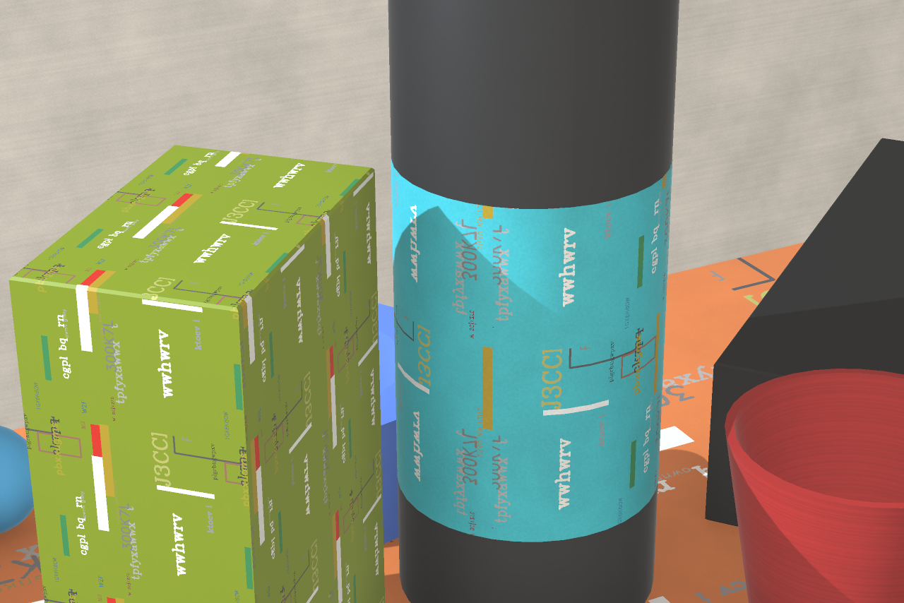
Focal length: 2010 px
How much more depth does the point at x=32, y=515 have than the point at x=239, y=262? 202 millimetres.
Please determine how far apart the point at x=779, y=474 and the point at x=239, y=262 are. 222 millimetres.
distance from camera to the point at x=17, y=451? 707 millimetres.
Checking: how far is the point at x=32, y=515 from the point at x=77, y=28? 393 millimetres.
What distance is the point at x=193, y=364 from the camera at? 517 millimetres.
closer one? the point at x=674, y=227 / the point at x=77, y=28 The point at x=77, y=28.
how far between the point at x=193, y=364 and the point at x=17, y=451 212 millimetres.
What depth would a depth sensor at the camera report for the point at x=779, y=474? 665 millimetres.
